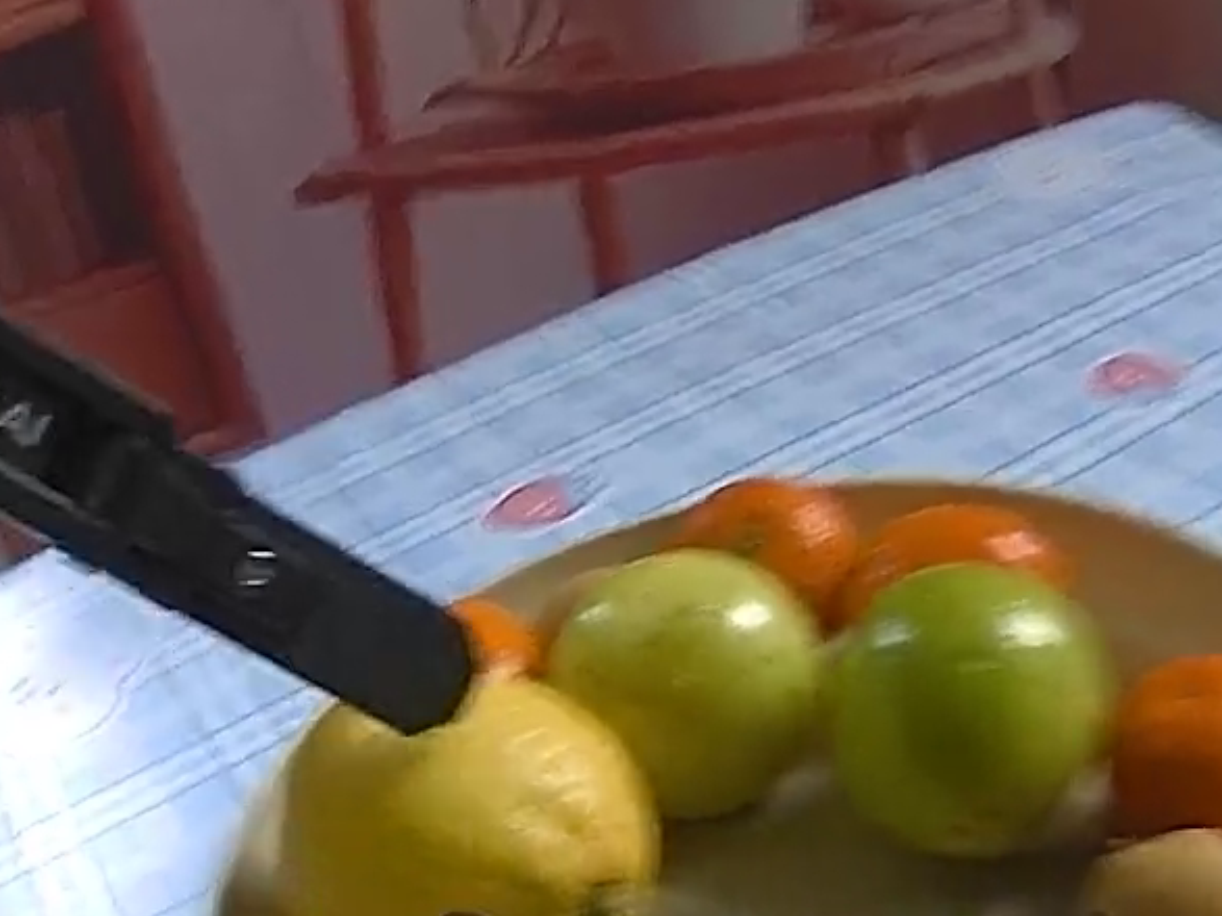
If a spotlight sweeping sideways lit the small tan fruit at column 1206, row 902 first and then the lemon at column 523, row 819, which way was it moving, left or right?
Answer: Left.
If the apple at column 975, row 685 were nudged slightly to the left from the camera's view, would the apple and the lemon end up further apart or closer together?
Answer: Closer together.
A guess about which side of the apple the small tan fruit at column 1206, row 902 is on turned out incorrect. Which side was guessed, left or right?
Answer: Left.
Taking the top-left corner as the origin, which would have the maximum y pixel coordinate, the small tan fruit at column 1206, row 902 or the apple?
Answer: The small tan fruit.
